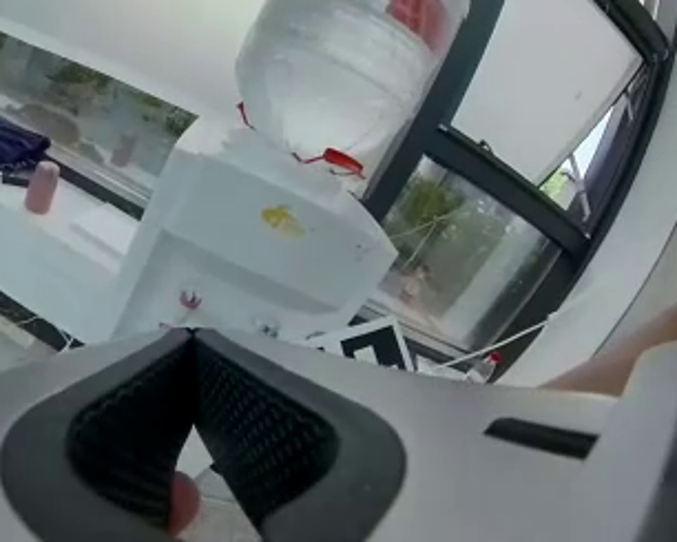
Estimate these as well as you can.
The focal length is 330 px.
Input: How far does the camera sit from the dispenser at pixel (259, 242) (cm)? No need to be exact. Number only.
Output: 37
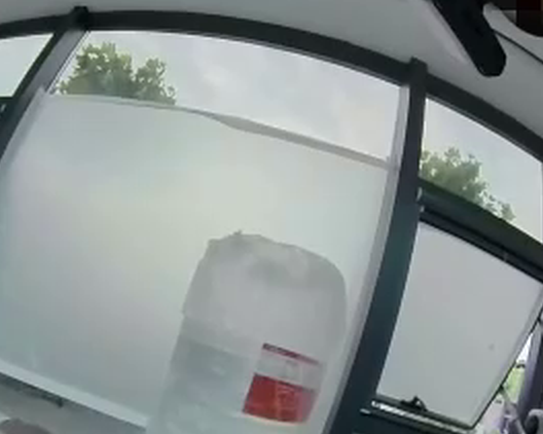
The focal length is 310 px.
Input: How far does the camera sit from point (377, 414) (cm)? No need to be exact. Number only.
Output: 84
